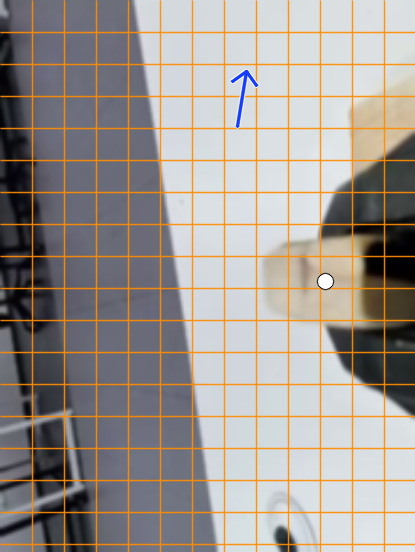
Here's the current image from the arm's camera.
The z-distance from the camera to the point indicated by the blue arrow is 312 mm.
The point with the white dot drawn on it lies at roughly 73 mm from the camera.
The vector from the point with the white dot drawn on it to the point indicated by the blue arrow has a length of 271 mm.
